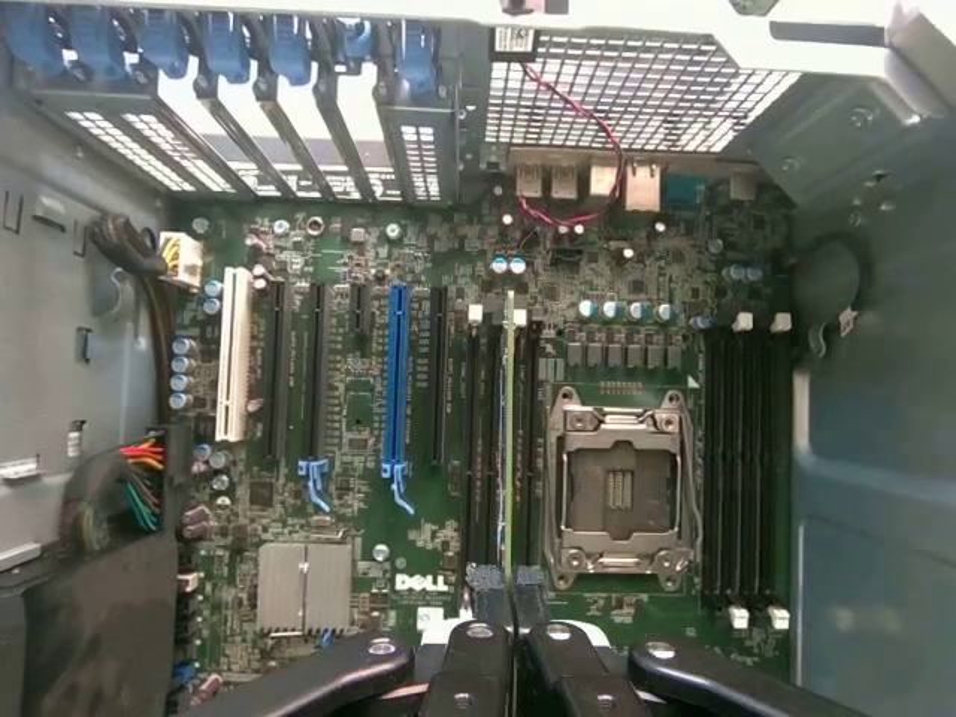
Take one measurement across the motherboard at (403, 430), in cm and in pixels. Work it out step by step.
True span ≈ 29.4 cm
Edge pixels: (198, 434), (770, 425)
Apparent span = √((770 − 198)² + (434 − 425)²) = 572 px
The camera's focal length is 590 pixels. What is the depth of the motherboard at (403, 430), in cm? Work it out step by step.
Distance from the camera = focal length × true span ÷ apparent span = 590 × 29.4 ÷ 572 = 30.3 cm
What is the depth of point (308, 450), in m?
0.296
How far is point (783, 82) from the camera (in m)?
0.210
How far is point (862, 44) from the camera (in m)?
0.180
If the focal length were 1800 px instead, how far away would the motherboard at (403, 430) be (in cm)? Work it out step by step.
Distance from the camera = focal length × true span ÷ apparent span = 1800 × 29.4 ÷ 572 = 92.5 cm
